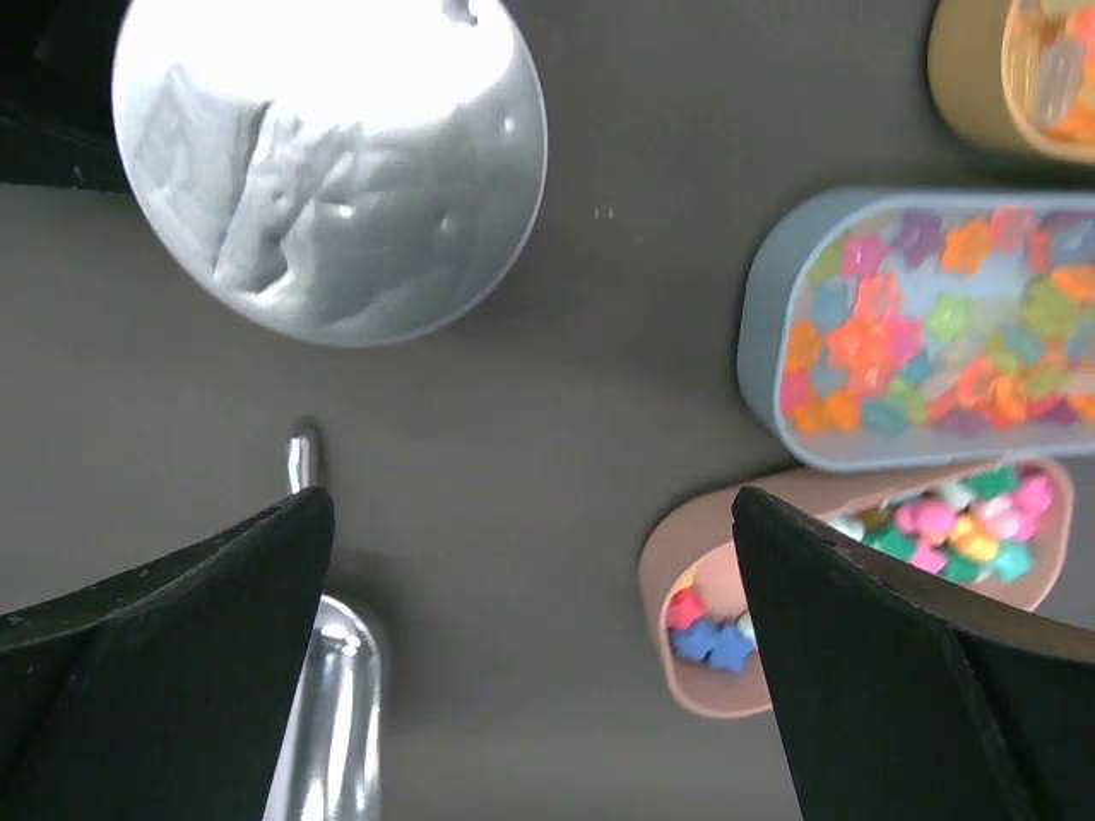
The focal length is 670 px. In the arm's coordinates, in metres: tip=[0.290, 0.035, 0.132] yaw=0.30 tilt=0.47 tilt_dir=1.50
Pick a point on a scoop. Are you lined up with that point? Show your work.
Scoop: at (329, 765)
Spot straight below the gripper: (477, 337)
Offset right in the picture ≈ -0.070 m
Offset up in the picture ≈ -0.166 m
Picture right, in the arm's axes = (cos(yaw), sin(yaw)) = (cos(0.30), sin(0.30)) = (0.955, 0.296)
Picture up, in the arm's axes = (-sin(yaw), cos(yaw)) = (-0.296, 0.955)
Move = offset right × picture right + offset up × picture up = -0.070 × (0.955, 0.296) + (-0.166) × (-0.296, 0.955) = (-0.018, -0.179) m
Goal = tip + move = (0.290, 0.035) + (-0.018, -0.179) = (0.272, -0.144) m
Distance to move = √((-0.018)² + (-0.179)²) = 0.180 m
Lined up (within 0.02 m)? 0.180 ≥ 0.02, so no
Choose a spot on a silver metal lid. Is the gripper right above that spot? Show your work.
Silver metal lid: at (336, 158)
Spot straight below the gripper: (477, 337)
Offset right in the picture ≈ -0.034 m
Offset up in the picture ≈ 0.071 m
Picture right, in the arm's axes = (cos(yaw), sin(yaw)) = (cos(0.30), sin(0.30)) = (0.955, 0.296)
Picture up, in the arm's axes = (-sin(yaw), cos(yaw)) = (-0.296, 0.955)
Move = offset right × picture right + offset up × picture up = -0.034 × (0.955, 0.296) + 0.071 × (-0.296, 0.955) = (-0.053, 0.058) m
Goal = tip + move = (0.290, 0.035) + (-0.053, 0.058) = (0.237, 0.093) m
Distance to move = √((-0.053)² + 0.058²) = 0.079 m
Lined up (within 0.02 m)? 0.079 ≥ 0.02, so no
